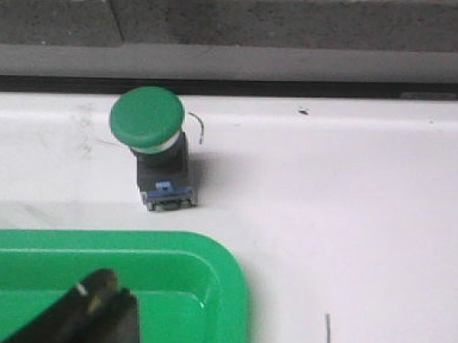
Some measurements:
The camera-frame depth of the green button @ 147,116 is 30 centimeters.
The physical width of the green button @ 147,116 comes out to 4 centimeters.
